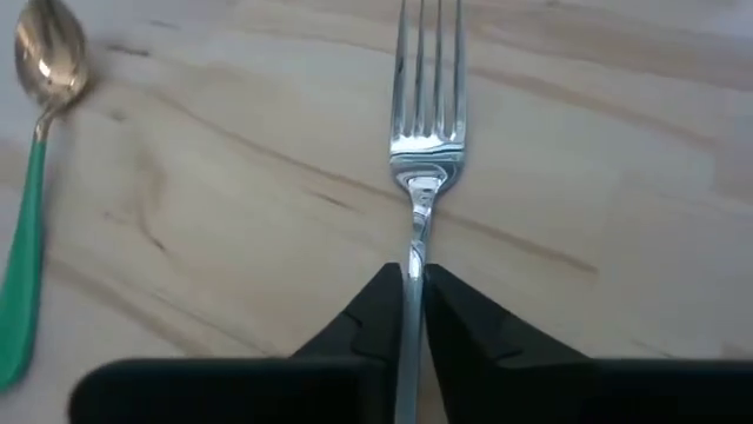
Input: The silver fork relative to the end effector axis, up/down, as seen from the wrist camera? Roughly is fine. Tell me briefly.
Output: About 32 millimeters up.
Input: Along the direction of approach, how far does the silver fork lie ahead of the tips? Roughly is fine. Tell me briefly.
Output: Around 34 millimeters to go.
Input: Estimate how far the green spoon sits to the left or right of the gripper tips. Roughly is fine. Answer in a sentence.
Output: I'd say 150 millimeters left.
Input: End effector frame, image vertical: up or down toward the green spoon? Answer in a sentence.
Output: I'd say up.
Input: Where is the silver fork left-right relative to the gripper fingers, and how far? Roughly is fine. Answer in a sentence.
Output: I'd say 6 millimeters right.
